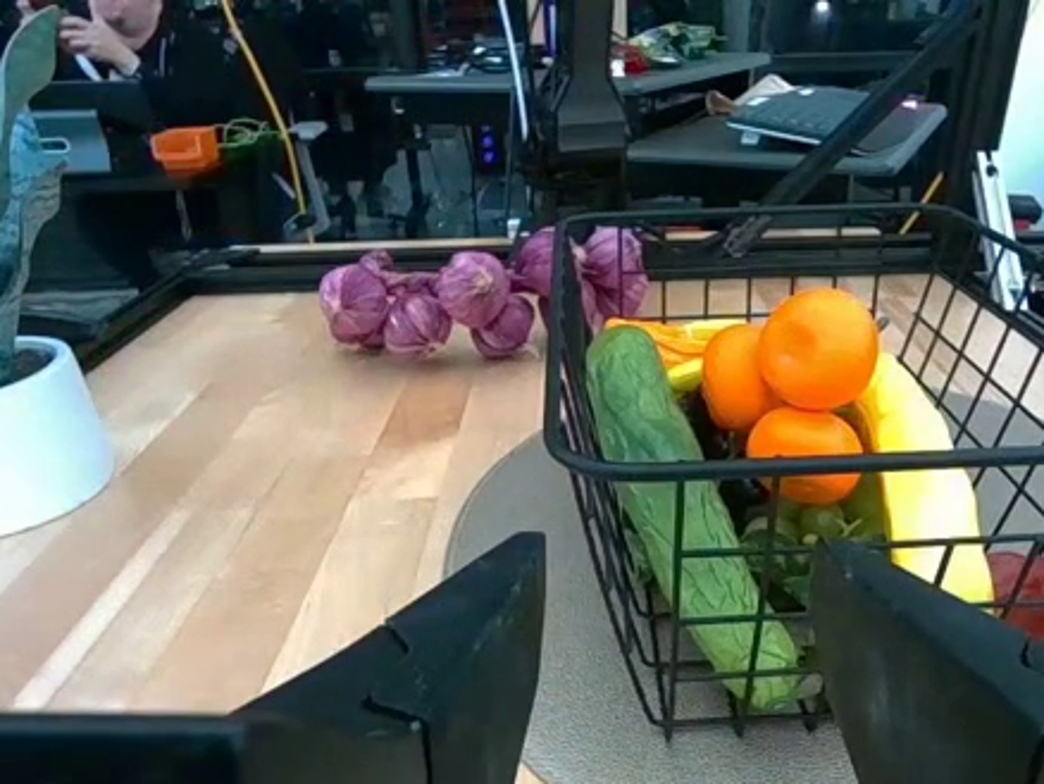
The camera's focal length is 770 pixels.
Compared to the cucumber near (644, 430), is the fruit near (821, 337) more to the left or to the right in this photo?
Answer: right
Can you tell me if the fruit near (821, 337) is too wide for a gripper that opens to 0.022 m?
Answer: Yes.
